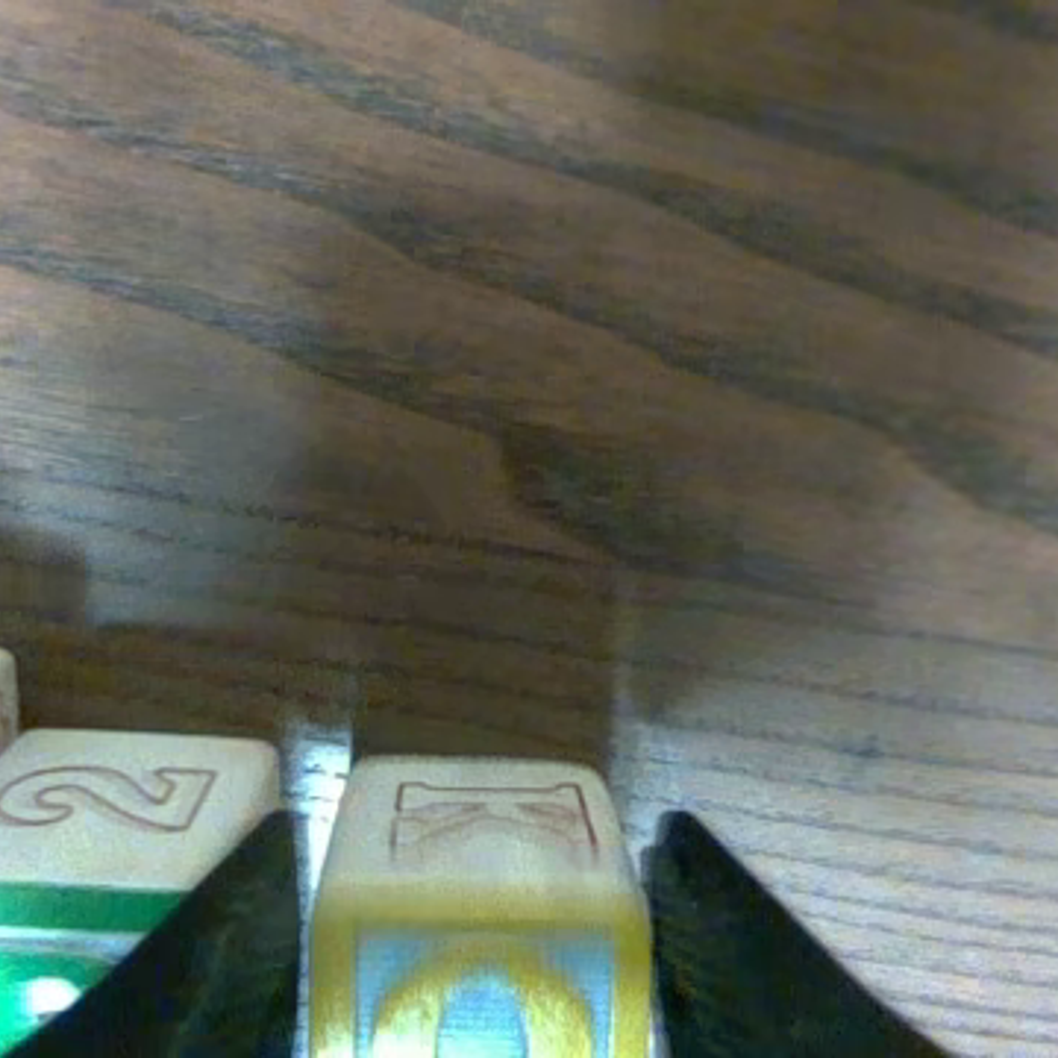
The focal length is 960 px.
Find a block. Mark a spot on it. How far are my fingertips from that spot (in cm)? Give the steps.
Where the fingertips would meet: at (459, 867), depth ≈ 9.5 cm
Block: at (477, 915), depth ≈ 7.6 cm
Forward = object depth − fingertip depth = 7.6 − 9.5 = -1.9 cm
Right of the fingertips ≈ 0.2 cm
Down from the fingertips ≈ -0.3 cm
Total distance = √(forward² + right² + down²) = √((-1.9)² + 0.2² + (-0.3)²) = 1.9 cm
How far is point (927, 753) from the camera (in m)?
0.112
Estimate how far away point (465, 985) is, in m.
0.076
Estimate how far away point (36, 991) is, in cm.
8.3
